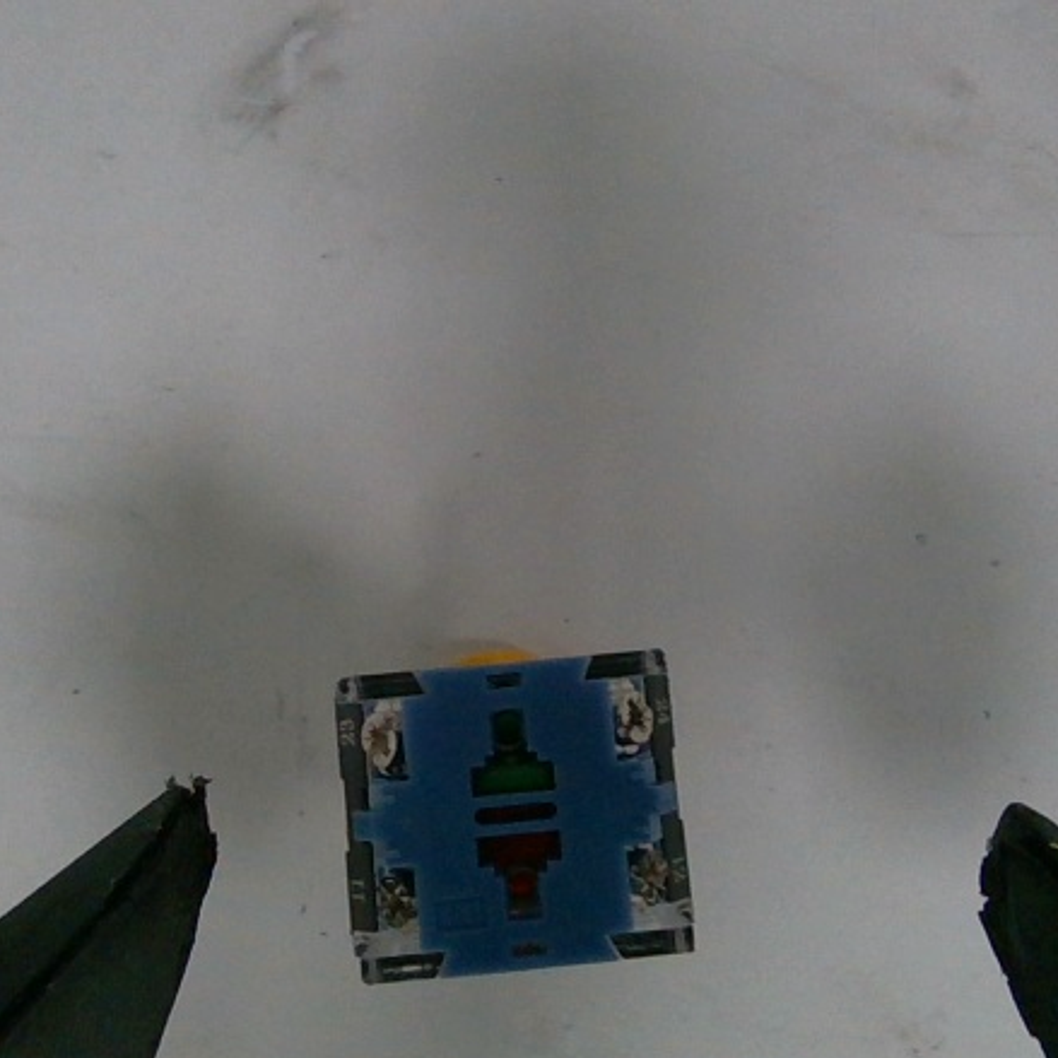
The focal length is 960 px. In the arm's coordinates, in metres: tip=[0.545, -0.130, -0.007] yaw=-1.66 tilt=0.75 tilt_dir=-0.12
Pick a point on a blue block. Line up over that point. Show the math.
Blue block: at (512, 818)
Spot straight below the gripper: (584, 793)
Offset right in the image ≈ -0.008 m
Offset up in the image ≈ -0.003 m
Image right, in the arm's axes = (cos(yaw), sin(yaw)) = (cos(-1.66), sin(-1.66)) = (-0.089, -0.996)
Image up, in the arm's axes = (-sin(yaw), cos(yaw)) = (0.996, -0.089)
Move = offset right × image right + offset up × image up = -0.008 × (-0.089, -0.996) + (-0.003) × (0.996, -0.089) = (-0.002, 0.008) m
Target = tip + move = (0.545, -0.130) + (-0.002, 0.008) = (0.543, -0.122) m
Distance to move = √((-0.002)² + 0.008²) = 0.008 m
Lined up before the move (within 0.02 m)? 0.008 < 0.02, so yes
